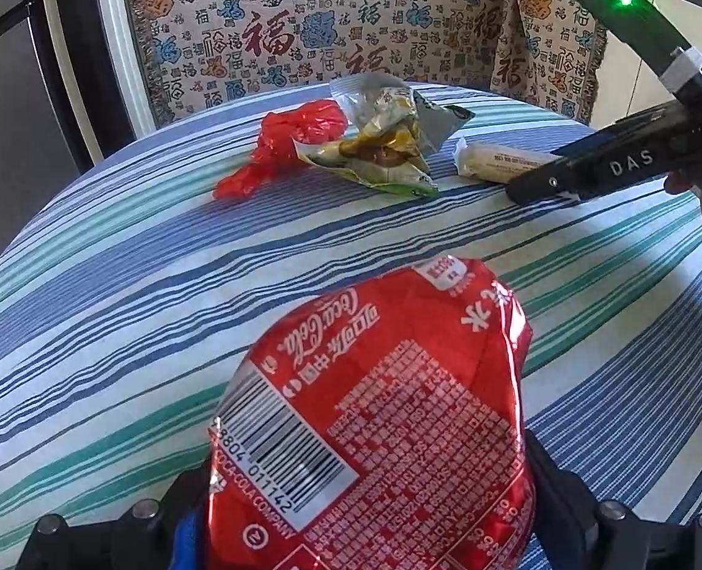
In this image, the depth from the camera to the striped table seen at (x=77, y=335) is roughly 0.15 meters.
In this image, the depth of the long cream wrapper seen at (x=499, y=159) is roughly 0.21 meters.
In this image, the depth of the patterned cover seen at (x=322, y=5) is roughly 0.70 meters.
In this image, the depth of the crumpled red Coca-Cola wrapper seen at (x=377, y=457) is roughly 0.08 meters.
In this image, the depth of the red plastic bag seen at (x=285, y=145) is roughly 0.23 meters.
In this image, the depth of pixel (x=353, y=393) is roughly 0.08 meters.
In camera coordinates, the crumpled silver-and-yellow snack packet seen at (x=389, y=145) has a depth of 0.19 meters.
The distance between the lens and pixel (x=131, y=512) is 0.06 meters.
